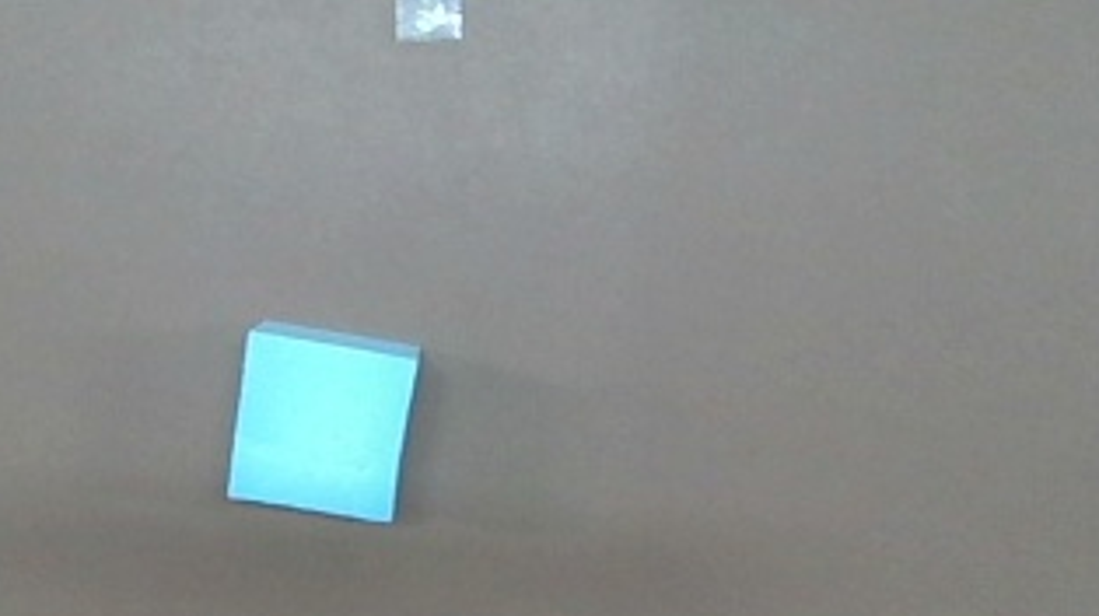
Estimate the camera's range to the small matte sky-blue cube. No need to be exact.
19 inches.

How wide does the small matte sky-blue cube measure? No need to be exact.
2 inches.

